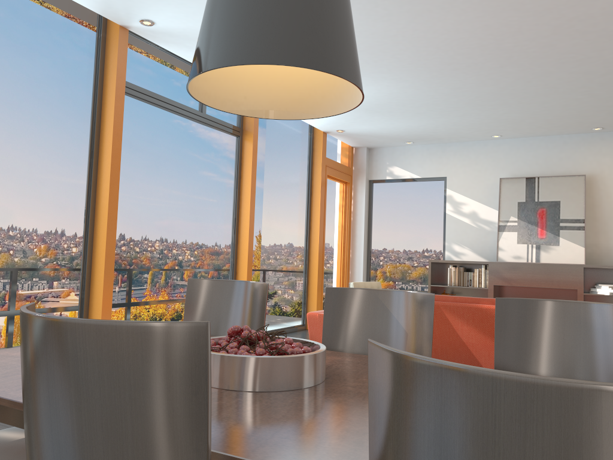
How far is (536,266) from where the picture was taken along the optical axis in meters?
7.56

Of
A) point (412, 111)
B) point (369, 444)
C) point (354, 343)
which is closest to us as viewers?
point (369, 444)

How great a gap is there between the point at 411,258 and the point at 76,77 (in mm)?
6231

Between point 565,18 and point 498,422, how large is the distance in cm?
468

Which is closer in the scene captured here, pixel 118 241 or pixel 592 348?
pixel 592 348

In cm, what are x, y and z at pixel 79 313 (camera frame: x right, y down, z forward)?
(-199, 78, 467)

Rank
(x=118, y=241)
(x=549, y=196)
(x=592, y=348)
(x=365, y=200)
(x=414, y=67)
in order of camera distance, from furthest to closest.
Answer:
(x=365, y=200) → (x=549, y=196) → (x=414, y=67) → (x=118, y=241) → (x=592, y=348)

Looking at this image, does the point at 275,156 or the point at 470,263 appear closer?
the point at 275,156

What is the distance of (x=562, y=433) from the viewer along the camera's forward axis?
0.54 m

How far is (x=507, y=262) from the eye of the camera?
7.75 m

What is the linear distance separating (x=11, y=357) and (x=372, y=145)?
8067 mm

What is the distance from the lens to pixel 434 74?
18.9 feet

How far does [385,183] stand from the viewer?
31.2 ft

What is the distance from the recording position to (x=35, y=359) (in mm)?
937

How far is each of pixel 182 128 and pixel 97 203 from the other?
58.4 inches

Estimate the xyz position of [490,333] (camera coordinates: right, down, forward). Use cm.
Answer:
(134, 79, 386)

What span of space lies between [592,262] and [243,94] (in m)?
7.45

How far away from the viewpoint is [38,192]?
14.2 ft

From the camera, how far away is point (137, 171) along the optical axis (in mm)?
5276

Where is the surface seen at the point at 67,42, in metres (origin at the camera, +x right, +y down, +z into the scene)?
(-2.05, -1.58, 4.57)

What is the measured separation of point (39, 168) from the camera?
4.34m

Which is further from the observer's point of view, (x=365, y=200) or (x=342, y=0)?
(x=365, y=200)

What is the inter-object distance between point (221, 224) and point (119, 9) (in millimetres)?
2743
